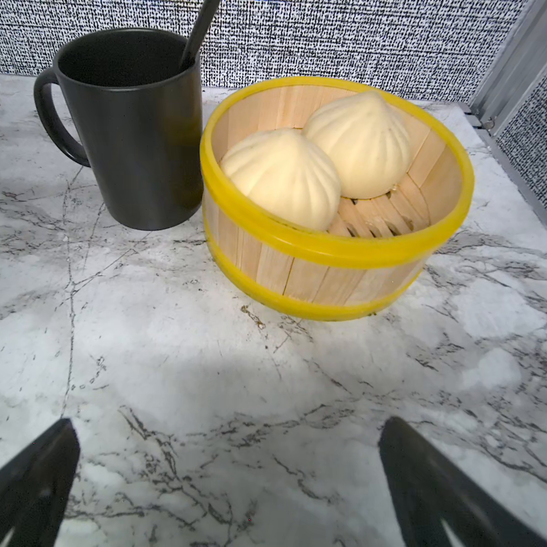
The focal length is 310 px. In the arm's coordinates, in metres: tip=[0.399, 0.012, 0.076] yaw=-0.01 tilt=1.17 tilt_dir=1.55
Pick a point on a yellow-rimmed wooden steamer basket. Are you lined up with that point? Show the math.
Yellow-rimmed wooden steamer basket: at (323, 246)
Spot straight below the gripper: (227, 474)
Offset right in the picture ≈ 0.044 m
Offset up in the picture ≈ 0.078 m
Picture right, in the arm's axes = (cos(yaw), sin(yaw)) = (cos(-0.01), sin(-0.01)) = (1.000, -0.010)
Picture up, in the arm's axes = (-sin(yaw), cos(yaw)) = (0.010, 1.000)
Move = offset right × picture right + offset up × picture up = 0.044 × (1.000, -0.010) + 0.078 × (0.010, 1.000) = (0.045, 0.078) m
Goal = tip + move = (0.399, 0.012) + (0.045, 0.078) = (0.444, 0.090) m
Distance to move = √(0.045² + 0.078²) = 0.090 m
Lined up (within 0.02 m)? 0.090 ≥ 0.02, so no
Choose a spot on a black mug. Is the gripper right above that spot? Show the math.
Black mug: at (134, 132)
Spot straight below the gripper: (227, 474)
Offset right in the picture ≈ -0.055 m
Offset up in the picture ≈ 0.139 m
Picture right, in the arm's axes = (cos(yaw), sin(yaw)) = (cos(-0.01), sin(-0.01)) = (1.000, -0.010)
Picture up, in the arm's axes = (-sin(yaw), cos(yaw)) = (0.010, 1.000)
Move = offset right × picture right + offset up × picture up = -0.055 × (1.000, -0.010) + 0.139 × (0.010, 1.000) = (-0.054, 0.140) m
Goal = tip + move = (0.399, 0.012) + (-0.054, 0.140) = (0.345, 0.152) m
Distance to move = √((-0.054)² + 0.140²) = 0.150 m
Lined up (within 0.02 m)? 0.150 ≥ 0.02, so no
